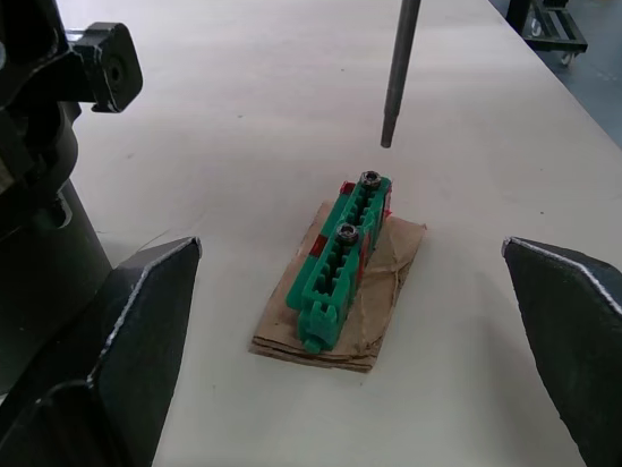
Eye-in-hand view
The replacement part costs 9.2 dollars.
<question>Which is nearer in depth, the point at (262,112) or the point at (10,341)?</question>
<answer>The point at (10,341)</answer>
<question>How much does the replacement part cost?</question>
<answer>The replacement part costs 9.2 dollars.</answer>
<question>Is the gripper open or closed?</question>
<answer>It's open.</answer>
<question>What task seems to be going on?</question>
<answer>Possibly picking up or working on a green part.</answer>
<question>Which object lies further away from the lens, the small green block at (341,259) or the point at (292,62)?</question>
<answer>The point at (292,62)</answer>
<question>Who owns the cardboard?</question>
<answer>I can't tell from the photo who owns the cardboard.</answer>
